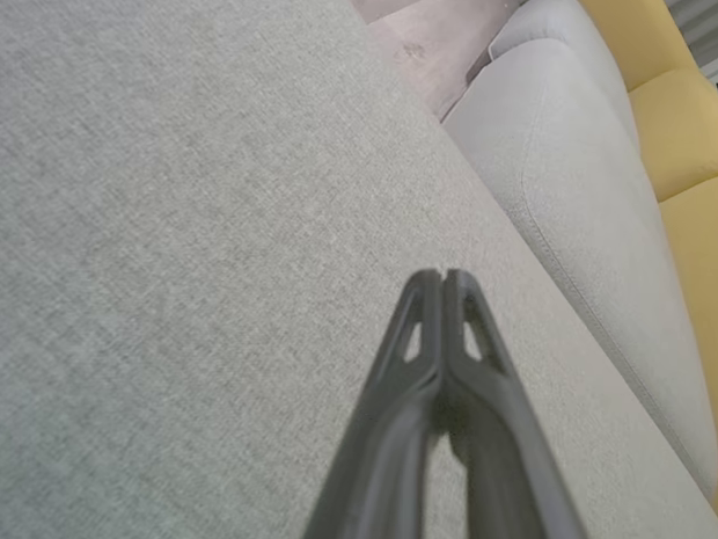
(1) Depth estimate for point (34,372), please. (Unit: inches) Digits only.
Solution: 5.1
(2) depth from camera for point (449,176)
(Unit: inches) Digits only.
Solution: 13.5
(3) What's the z-distance of point (104,509) from the camera in inches? Digits only.
Solution: 5.1
(4) Estimate the real-world distance between point (49,308) and point (449,176). (Unit: inches) Digits only.
Solution: 9.8
(5) Does point (110,208) lie beyond 3 inches of the camera? Return a boolean.
Solution: true
(6) Please tell me whether point (49,308) or point (645,191) is farther from the camera.
Solution: point (645,191)
(7) What's the range from the camera to point (473,100) in inches? Digits only.
Solution: 42.5
(8) If I drew a straight line from point (104,509) to point (34,372), how long would it be in inches? Digits only.
Solution: 1.3
